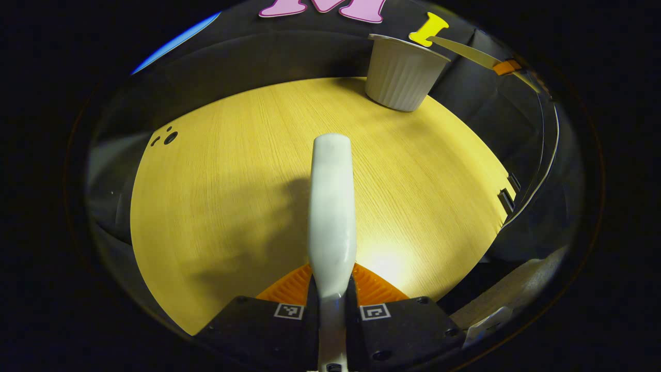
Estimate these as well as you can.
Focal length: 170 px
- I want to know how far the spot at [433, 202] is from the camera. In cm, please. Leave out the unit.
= 25.4
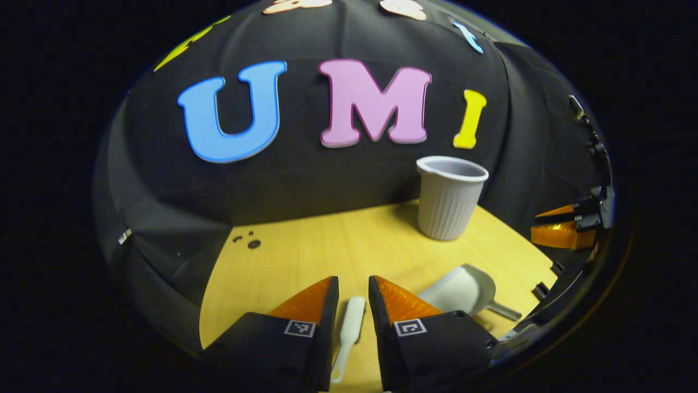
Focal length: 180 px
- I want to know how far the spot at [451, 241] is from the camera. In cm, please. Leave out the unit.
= 49.3
